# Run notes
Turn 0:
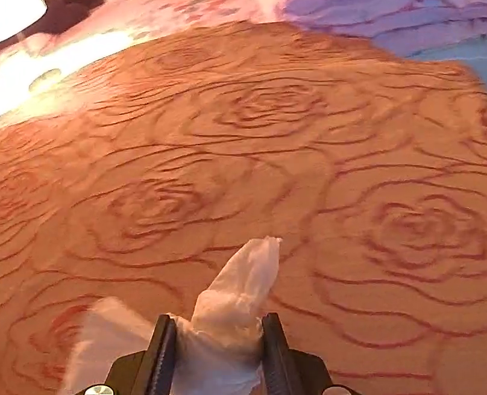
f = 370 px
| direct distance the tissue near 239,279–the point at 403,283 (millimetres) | 89 |
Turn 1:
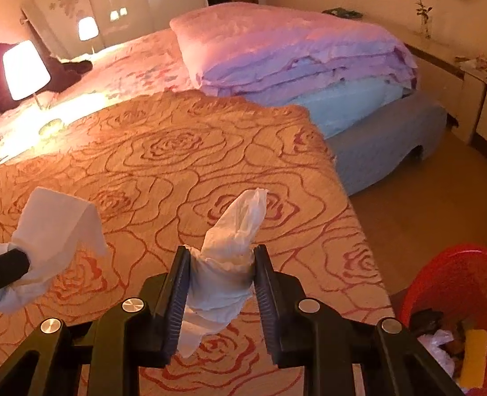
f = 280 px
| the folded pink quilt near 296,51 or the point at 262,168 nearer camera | point at 262,168 |
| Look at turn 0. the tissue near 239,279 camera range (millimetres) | 113 |
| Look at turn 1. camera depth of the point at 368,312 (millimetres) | 171 |
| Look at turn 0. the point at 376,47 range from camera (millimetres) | 366 |
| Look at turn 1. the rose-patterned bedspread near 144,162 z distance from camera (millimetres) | 327 |
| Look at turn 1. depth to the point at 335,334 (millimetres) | 66 |
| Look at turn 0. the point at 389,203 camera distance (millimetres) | 191 |
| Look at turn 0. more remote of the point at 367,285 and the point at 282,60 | point at 282,60 |
